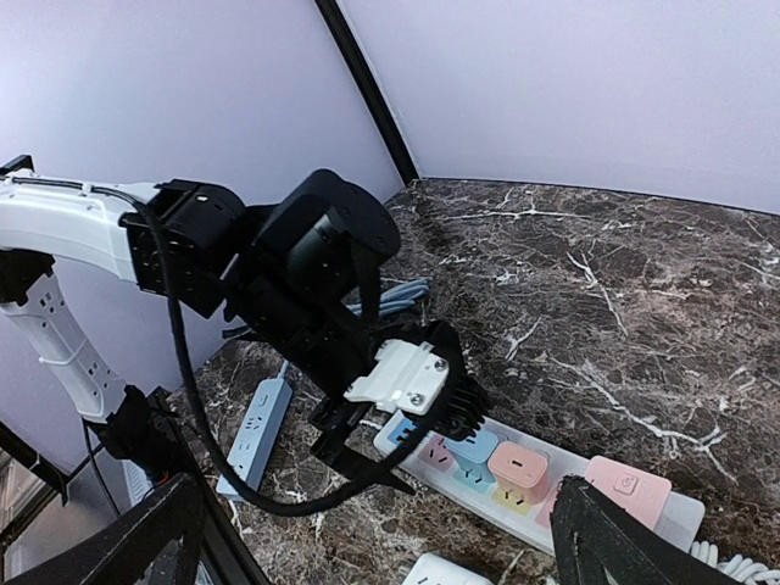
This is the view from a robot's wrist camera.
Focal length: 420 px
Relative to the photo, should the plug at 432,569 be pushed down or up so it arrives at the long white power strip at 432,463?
up

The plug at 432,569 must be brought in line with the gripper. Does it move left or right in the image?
left

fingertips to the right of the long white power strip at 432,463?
nope

